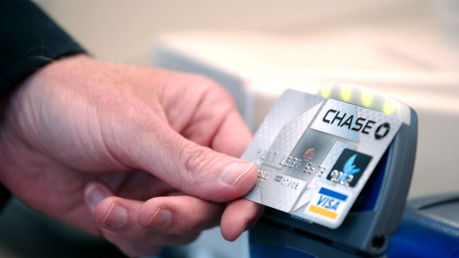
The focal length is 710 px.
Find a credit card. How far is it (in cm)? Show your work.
Position in the image: (316, 155)
Edge pixels: (245, 196), (395, 116)
Apparent size = sqrt((395 - 245)**2 + (196 - 116)**2) = 170 px
Real size ~ 7.3 cm
Distance = focal length * real size / apparent size = 710 * 7.3 / 170 = 30.5 cm
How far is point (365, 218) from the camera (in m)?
0.292
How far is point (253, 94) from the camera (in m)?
0.407
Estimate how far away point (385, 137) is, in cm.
29.4
